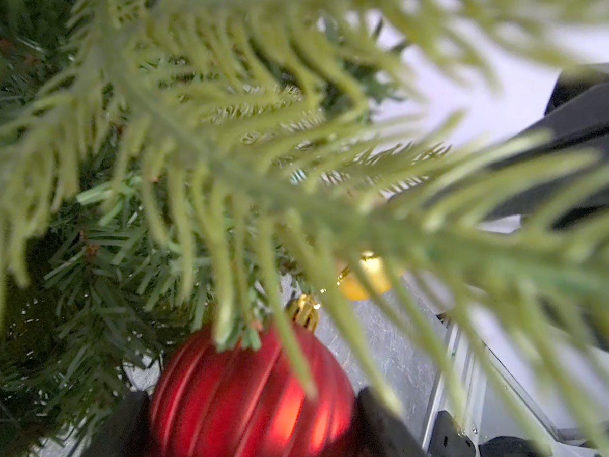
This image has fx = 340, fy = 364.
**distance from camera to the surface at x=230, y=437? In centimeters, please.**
approx. 6.4 centimeters

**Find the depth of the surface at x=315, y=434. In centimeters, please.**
approx. 7.0 centimeters

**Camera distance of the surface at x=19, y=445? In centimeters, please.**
approx. 11.2 centimeters

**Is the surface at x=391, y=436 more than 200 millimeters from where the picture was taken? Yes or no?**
no

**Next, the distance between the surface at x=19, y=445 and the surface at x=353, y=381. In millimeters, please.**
approx. 419 millimeters

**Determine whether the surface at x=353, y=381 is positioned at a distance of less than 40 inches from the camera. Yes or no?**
yes

